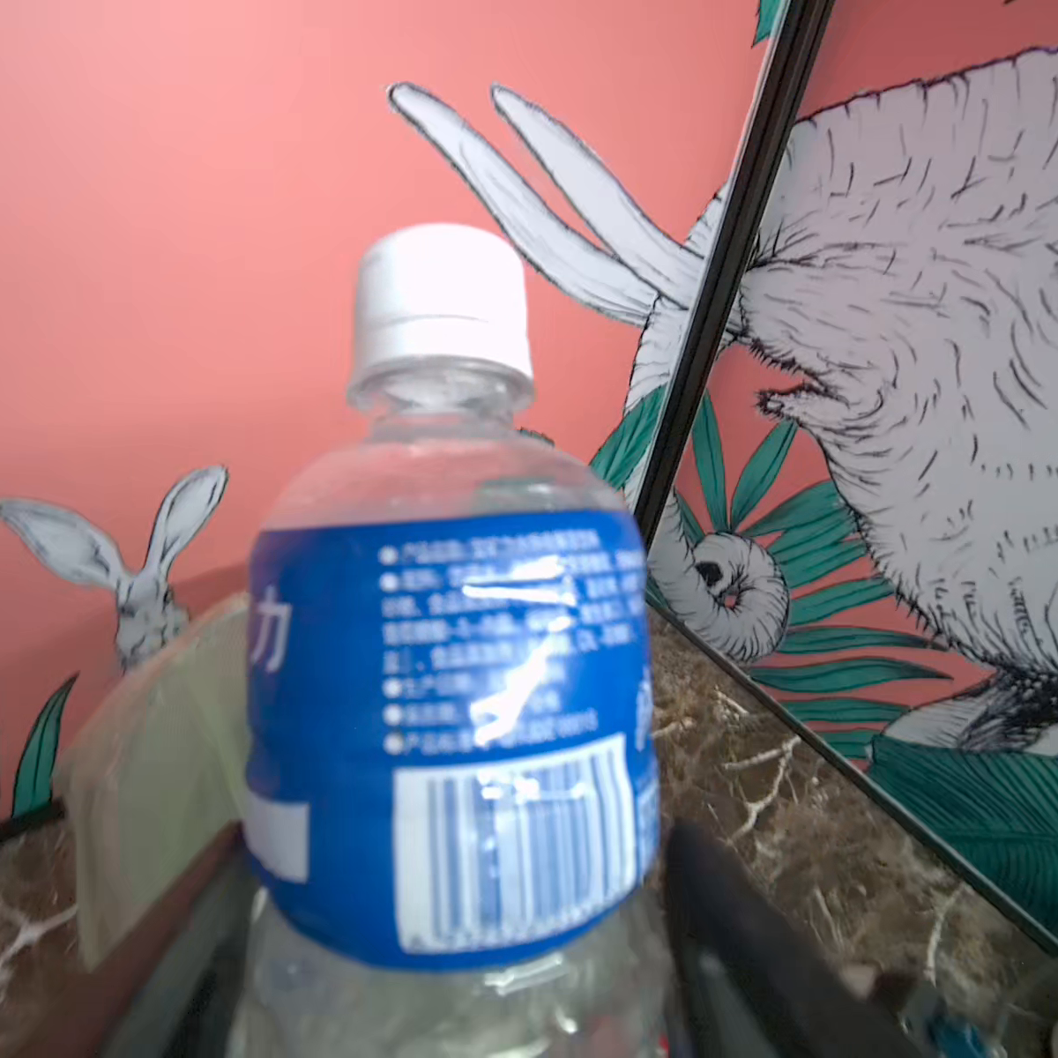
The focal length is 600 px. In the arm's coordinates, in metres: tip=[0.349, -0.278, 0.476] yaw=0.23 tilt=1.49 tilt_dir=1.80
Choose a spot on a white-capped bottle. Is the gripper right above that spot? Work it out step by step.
White-capped bottle: at (450, 821)
Spot straight below the gripper: (449, 853)
Offset right in the image ≈ -0.003 m
Offset up in the image ≈ -0.013 m, ignoring height (the point only appears above the landing spot because of the viewpoint)
Image right, in the arm's axes = (cos(yaw), sin(yaw)) = (cos(0.23), sin(0.23)) = (0.974, 0.228)
Image up, in the arm's axes = (-sin(yaw), cos(yaw)) = (-0.228, 0.974)
Move = offset right × image right + offset up × image up = -0.003 × (0.974, 0.228) + (-0.013) × (-0.228, 0.974) = (0.000, -0.013) m
Goal = tip + move = (0.349, -0.278) + (0.000, -0.013) = (0.349, -0.291) m
Distance to move = √(0.000² + (-0.013)²) = 0.013 m
Lined up (within 0.02 m)? 0.013 < 0.02, so yes
